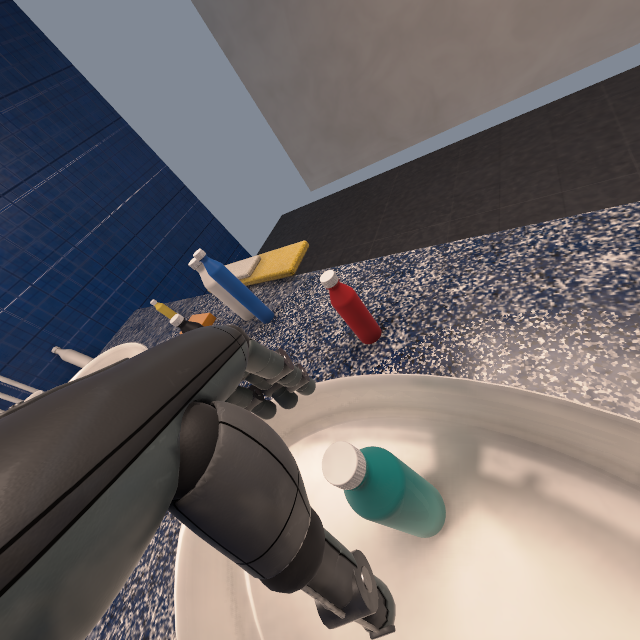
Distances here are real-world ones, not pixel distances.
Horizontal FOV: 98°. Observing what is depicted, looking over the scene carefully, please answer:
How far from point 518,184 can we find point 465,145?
3.035 ft

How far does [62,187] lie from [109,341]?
97.3cm

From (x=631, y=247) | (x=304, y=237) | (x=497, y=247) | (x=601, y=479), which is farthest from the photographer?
(x=304, y=237)

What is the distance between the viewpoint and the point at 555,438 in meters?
0.282

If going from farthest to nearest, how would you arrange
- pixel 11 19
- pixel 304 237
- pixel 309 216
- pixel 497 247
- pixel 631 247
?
1. pixel 309 216
2. pixel 304 237
3. pixel 11 19
4. pixel 497 247
5. pixel 631 247

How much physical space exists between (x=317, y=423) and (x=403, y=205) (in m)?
2.405

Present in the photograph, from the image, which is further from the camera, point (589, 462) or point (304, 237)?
point (304, 237)

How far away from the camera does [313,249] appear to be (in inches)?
111.89

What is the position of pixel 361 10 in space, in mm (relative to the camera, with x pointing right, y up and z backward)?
(353, 2631, -2342)

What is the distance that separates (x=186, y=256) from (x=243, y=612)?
7.560ft

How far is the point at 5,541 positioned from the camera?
0.040 metres

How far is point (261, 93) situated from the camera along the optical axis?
3126 mm

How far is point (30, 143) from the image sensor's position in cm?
156.6

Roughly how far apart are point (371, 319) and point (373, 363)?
0.275 ft

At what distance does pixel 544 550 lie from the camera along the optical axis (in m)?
0.269

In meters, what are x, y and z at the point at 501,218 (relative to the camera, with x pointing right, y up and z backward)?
(1.134, 0.634, -1.722)

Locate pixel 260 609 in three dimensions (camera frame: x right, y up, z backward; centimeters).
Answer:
(-7.6, -36.9, -35.1)

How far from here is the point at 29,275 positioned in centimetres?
153.3

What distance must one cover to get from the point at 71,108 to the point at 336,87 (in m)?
2.324

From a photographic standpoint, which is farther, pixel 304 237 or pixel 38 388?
pixel 304 237

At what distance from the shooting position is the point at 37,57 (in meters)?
1.608

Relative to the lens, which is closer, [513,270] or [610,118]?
[513,270]

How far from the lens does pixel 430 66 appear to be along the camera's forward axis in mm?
2483
